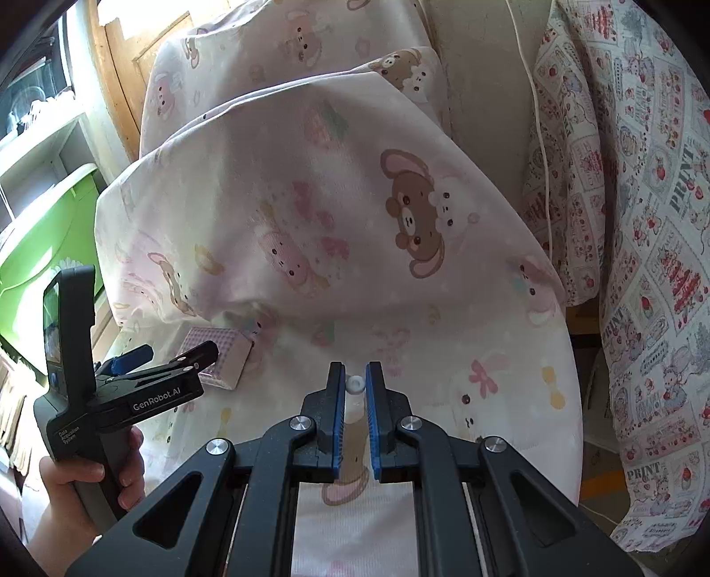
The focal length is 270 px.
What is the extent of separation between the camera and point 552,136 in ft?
0.716

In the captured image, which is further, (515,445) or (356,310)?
(356,310)

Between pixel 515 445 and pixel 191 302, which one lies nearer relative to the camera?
pixel 515 445

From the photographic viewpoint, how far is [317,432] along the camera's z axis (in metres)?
0.078

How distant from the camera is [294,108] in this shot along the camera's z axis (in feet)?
0.423

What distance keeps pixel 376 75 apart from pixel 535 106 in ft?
0.568

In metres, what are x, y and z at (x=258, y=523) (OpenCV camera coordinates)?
(-0.020, 0.046, 0.040)

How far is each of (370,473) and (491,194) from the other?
205 mm

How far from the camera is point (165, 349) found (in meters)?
0.279

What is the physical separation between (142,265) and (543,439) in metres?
0.412

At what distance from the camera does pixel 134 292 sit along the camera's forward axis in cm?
29.3

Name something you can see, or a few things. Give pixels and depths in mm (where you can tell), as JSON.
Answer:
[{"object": "white cable", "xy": [539, 133]}, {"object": "packet", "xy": [221, 359], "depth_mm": 214}]

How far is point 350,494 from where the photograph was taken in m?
0.145

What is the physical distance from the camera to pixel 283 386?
0.695 feet

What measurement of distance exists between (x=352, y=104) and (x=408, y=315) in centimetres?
17.0

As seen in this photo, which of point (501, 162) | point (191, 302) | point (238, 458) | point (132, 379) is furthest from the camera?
point (501, 162)

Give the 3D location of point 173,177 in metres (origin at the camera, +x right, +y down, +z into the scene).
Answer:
(-0.139, -0.093, 0.159)

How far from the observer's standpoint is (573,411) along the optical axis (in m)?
0.135
